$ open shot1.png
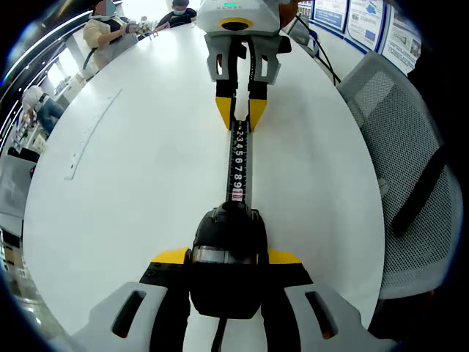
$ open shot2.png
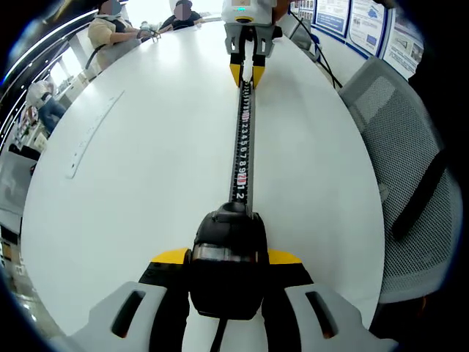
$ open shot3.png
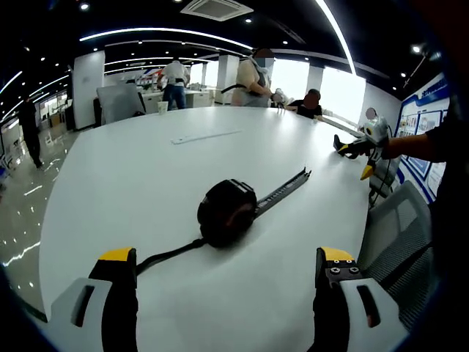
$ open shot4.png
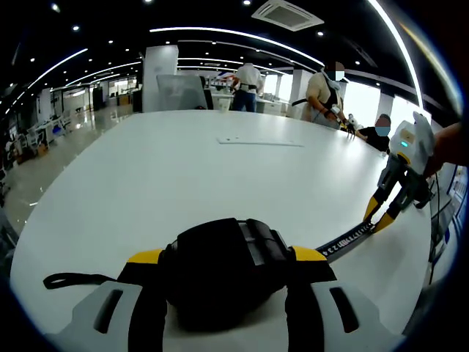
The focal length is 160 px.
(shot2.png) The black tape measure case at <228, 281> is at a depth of 69 millimeters.
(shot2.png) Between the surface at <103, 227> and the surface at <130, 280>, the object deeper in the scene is the surface at <103, 227>.
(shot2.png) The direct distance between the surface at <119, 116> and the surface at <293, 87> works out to 397 millimeters.
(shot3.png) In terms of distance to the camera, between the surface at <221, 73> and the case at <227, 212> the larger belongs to the surface at <221, 73>.
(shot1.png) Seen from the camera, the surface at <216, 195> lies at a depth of 177 millimeters.
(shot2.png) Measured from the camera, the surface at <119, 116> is 274 millimeters away.
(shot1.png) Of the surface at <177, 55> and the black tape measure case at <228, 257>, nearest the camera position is the black tape measure case at <228, 257>.
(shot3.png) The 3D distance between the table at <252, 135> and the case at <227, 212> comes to 532 millimeters.
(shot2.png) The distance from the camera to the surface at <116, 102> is 312 millimeters.
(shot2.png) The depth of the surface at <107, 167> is 210 millimeters.
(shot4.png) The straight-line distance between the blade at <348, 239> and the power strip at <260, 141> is 384 millimeters.
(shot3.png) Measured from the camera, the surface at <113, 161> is 376 millimeters away.
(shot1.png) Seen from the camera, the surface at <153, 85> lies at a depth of 300 millimeters.
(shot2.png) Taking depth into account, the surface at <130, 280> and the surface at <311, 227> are 231 millimeters apart.
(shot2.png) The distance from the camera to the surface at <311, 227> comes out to 156 millimeters.
